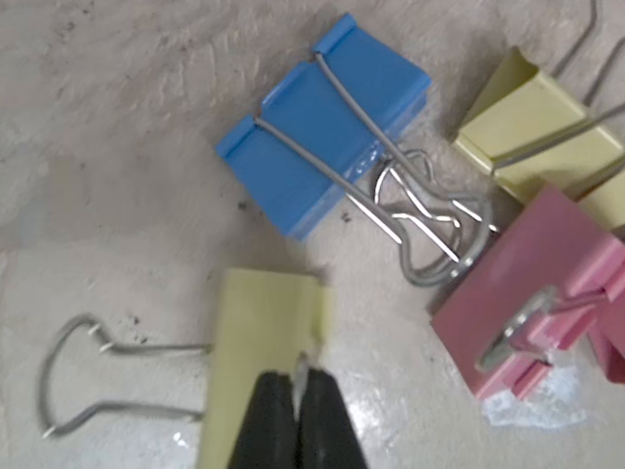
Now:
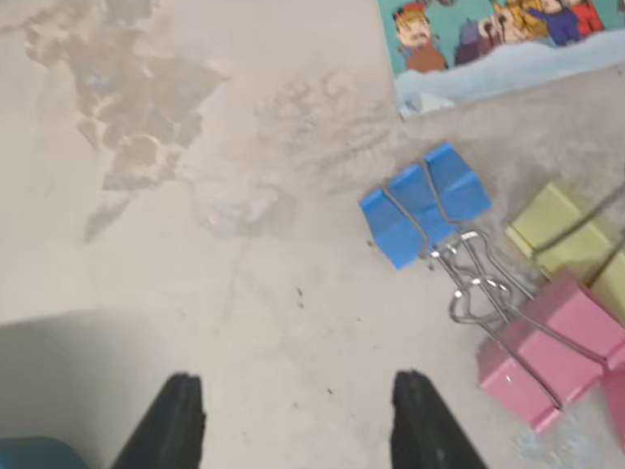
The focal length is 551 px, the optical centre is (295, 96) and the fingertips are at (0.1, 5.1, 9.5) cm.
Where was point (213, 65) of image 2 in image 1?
out of view
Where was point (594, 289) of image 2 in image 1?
[583, 203]
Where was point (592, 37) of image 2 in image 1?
out of view
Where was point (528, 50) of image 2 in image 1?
out of view
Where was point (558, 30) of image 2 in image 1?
out of view
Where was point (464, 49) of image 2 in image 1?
out of view
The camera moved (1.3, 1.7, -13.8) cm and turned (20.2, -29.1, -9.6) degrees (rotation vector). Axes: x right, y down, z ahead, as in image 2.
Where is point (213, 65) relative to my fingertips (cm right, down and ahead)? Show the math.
In image 1: out of view, so can't triangulate
Depth: about 33.1 cm
Right of the camera: about -5.0 cm
Down from the camera: about -1.7 cm
From the fingertips = (right, down, depth) - fingertips = (-5.0, -1.7, 33.1) - (0.1, 5.1, 9.5) = (-5.1, -6.8, 23.6) cm
Between the fingers? no
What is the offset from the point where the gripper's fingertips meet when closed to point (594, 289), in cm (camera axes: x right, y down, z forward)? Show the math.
In image 1: (583, 203)
Lens distortion: small
With the camera's turn undone = (583, 203) rotated by (-20.2, 29.1, 9.6) degrees = (1236, 746)
Parallax in x = 1236 - 594 = 642 px
Pixels from centre = 1236 - 295 = 941 px
Depth = (focal length * move right - pixels from centre * move ahead) / parallax = (551 * 1.3 - 941 * (-13.8)) / 642 = (716.3 - (-12985.8)) / 642 = 13702.1 / 642 = 21.3 cm
Right of the camera: about 11.6 cm
Down from the camera: about 7.0 cm
From the fingertips = (right, down, depth) - fingertips = (11.6, 7.0, 21.3) - (0.1, 5.1, 9.5) = (11.5, 1.9, 11.8) cm
Between the fingers? no
